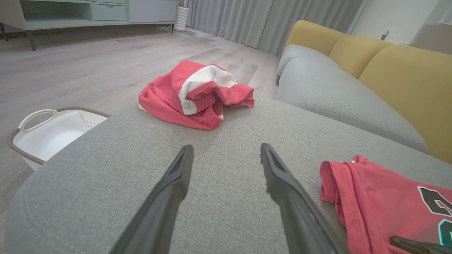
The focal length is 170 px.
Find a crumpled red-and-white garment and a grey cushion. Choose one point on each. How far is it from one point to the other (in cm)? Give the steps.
Crumpled red-and-white garment: at (197, 95), depth: about 23.7 cm
Grey cushion: at (141, 159), depth: about 22.1 cm
Gap in the image plane: about 11.1 cm
Depth gap = 23.7 - 22.1 = 1.6 cm
Total distance = sqrt(gap in the image plane^2 + depth gap^2) = sqrt(11.1^2 + 1.6^2) = 11.2 cm
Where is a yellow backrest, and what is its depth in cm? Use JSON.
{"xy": [406, 77], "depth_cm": 93.5}
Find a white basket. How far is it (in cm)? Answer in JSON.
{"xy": [53, 131], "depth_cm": 53.6}
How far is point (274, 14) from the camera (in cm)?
320.5
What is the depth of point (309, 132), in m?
0.351
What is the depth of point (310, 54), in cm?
178.7
